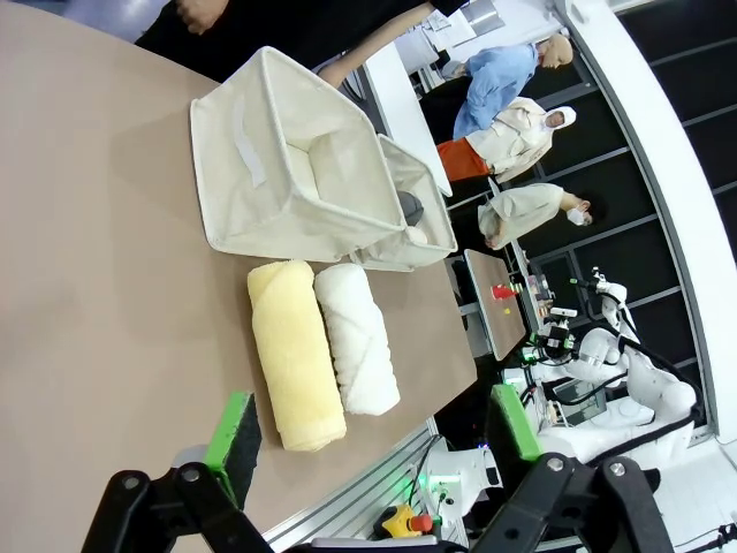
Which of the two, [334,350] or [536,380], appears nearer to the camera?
[334,350]

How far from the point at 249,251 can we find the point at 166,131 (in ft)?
0.593

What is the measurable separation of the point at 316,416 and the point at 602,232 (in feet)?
14.041

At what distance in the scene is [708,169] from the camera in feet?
10.028

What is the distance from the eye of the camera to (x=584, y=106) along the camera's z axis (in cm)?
374.5

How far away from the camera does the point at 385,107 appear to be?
1300mm

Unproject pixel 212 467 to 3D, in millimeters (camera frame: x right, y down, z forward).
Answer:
(-41, 49, 98)

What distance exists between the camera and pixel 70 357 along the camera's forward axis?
269 mm

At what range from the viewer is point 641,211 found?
11.839ft

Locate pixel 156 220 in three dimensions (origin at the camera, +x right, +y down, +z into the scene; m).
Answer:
(-0.220, -0.065, 0.393)

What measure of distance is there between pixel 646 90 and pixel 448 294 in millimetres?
3892

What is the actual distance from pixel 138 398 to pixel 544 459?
333mm

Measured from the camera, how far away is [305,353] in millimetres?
440

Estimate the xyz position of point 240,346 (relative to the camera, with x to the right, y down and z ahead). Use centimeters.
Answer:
(-14.1, 7.0, 44.5)

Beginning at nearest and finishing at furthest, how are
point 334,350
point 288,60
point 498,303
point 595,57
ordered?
point 288,60
point 334,350
point 498,303
point 595,57

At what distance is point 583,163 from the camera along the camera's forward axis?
3.840 meters

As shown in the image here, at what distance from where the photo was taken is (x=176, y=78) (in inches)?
18.71

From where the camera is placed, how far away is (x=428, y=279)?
106.5 cm

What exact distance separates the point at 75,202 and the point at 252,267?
23.7cm

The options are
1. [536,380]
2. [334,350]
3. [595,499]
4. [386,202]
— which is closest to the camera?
[595,499]

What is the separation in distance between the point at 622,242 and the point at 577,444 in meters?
3.741

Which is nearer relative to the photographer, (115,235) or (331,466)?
(115,235)

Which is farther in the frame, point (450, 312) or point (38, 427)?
point (450, 312)
